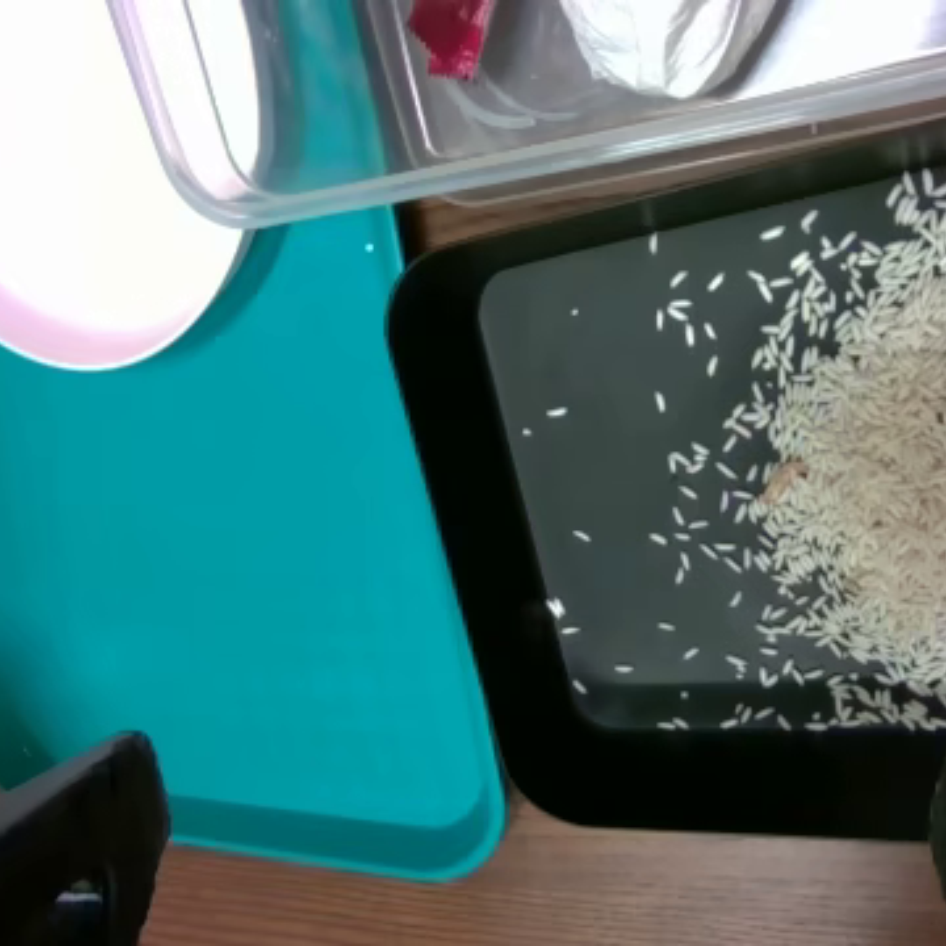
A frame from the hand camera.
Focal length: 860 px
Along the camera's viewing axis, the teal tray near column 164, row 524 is 14 in out.
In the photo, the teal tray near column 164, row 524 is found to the left of the gripper.
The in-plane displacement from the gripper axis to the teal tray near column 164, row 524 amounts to 6 in to the left and 4 in down.
